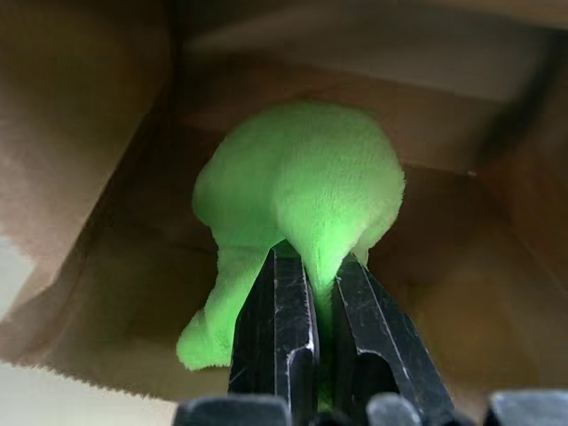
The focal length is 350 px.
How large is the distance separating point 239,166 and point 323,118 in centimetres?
2.9

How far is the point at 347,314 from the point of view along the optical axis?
0.06 metres

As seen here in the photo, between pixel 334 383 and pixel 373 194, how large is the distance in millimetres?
45

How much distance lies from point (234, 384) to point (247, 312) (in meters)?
0.01

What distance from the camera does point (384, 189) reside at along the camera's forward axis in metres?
0.09

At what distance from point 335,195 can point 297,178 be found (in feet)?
0.03

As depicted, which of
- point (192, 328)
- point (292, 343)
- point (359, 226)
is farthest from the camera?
point (192, 328)

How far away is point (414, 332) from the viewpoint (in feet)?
0.21

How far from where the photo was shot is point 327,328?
70 millimetres

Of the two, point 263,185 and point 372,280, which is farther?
point 263,185

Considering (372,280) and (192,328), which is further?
(192,328)

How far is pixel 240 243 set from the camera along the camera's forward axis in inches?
4.40

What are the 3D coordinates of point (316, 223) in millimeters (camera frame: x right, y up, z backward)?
(8, -2, -75)

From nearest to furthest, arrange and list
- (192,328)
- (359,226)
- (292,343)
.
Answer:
(292,343) < (359,226) < (192,328)

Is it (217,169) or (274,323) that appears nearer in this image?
(274,323)

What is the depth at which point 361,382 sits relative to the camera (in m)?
0.06

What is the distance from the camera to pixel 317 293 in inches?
2.82

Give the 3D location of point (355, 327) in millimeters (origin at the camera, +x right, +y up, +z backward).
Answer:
(13, -20, -62)

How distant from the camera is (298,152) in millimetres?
92

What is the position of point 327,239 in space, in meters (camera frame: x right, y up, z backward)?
(0.010, -0.005, -0.073)

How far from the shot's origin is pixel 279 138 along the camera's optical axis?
101 mm

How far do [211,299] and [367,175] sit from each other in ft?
0.20
